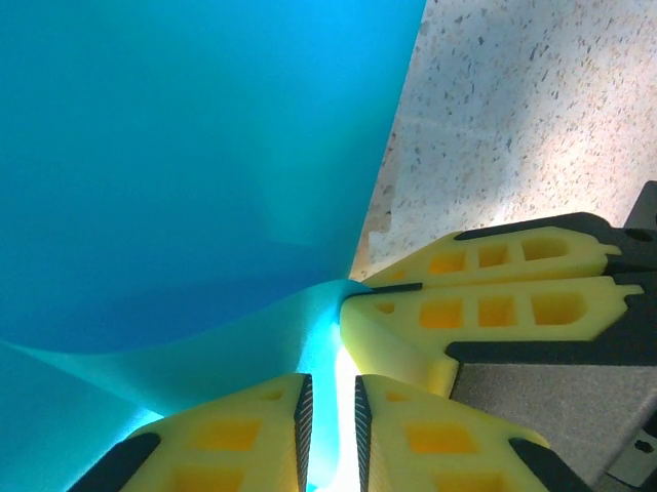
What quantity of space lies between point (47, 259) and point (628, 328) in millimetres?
100

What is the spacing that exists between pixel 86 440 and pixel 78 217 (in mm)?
44

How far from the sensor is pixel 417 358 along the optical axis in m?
0.083

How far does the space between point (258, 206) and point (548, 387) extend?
0.219 feet

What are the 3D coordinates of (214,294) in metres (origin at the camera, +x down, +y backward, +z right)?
(0.011, -0.087, -0.025)

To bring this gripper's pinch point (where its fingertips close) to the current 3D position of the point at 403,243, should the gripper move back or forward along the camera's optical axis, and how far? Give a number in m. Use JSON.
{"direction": "forward", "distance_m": 0.043}

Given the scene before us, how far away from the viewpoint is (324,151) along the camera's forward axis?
0.094 meters

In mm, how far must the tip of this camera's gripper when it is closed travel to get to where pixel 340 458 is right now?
97

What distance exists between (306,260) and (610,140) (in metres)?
0.225

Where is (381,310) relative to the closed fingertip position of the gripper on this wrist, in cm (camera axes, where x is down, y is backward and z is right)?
(-1.8, -0.9, 1.2)

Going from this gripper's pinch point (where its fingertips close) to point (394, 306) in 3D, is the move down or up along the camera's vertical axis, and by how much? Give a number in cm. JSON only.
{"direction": "up", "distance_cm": 1.9}

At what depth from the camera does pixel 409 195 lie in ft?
0.415

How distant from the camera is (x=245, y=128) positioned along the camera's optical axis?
0.255 feet

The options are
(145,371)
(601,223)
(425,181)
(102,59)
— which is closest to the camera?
(102,59)

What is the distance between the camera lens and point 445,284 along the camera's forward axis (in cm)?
10.1

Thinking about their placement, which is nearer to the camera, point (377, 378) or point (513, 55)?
point (377, 378)

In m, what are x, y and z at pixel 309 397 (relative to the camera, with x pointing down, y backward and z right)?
(0.032, -0.085, -0.004)

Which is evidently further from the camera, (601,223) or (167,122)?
(601,223)

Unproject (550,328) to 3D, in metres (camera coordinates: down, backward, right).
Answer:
(0.016, -0.078, 0.044)

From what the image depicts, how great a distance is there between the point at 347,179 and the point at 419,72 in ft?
0.117

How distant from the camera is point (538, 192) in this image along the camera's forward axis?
0.194 meters

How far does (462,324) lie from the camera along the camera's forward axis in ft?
0.284

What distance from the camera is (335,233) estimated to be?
10.8 cm

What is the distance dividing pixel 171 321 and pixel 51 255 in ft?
0.085

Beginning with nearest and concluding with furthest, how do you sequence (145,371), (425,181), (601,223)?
1. (145,371)
2. (601,223)
3. (425,181)

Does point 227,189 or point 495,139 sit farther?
point 495,139

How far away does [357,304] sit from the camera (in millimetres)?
104
